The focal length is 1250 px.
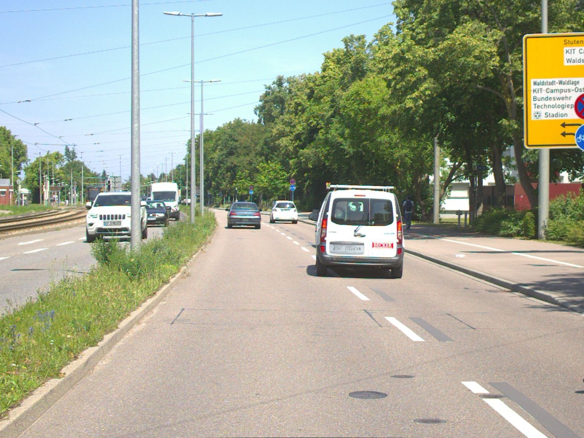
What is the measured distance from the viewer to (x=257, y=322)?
1489 centimetres

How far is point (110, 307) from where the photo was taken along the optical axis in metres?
14.6

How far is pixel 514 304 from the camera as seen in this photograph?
1901cm

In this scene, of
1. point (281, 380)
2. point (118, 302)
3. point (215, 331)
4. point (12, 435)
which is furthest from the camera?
point (118, 302)

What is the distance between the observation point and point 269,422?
8331mm

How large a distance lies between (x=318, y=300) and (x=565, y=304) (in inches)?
150

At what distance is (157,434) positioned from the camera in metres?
7.89

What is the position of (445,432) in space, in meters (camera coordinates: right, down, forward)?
(0.99, 1.37, 8.05)

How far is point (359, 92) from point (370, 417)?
6887cm

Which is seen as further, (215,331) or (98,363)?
(215,331)

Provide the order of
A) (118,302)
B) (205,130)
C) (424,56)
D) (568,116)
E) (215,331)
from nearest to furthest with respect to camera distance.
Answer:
(215,331), (118,302), (568,116), (424,56), (205,130)

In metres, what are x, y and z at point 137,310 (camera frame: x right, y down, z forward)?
(-1.84, 1.08, 14.89)

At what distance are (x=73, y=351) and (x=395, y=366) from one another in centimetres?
284

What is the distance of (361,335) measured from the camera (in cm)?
1366

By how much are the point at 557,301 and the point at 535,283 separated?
7.23 feet

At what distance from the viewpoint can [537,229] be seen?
144ft

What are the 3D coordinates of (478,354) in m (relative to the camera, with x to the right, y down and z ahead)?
(1.82, 1.31, 12.20)

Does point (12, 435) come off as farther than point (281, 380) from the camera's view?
No

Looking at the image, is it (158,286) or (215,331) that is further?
(158,286)

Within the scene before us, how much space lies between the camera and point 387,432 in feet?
26.2

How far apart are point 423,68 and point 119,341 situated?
34.1 m

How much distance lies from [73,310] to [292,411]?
5657mm

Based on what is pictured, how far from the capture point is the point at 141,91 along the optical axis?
71.3 feet
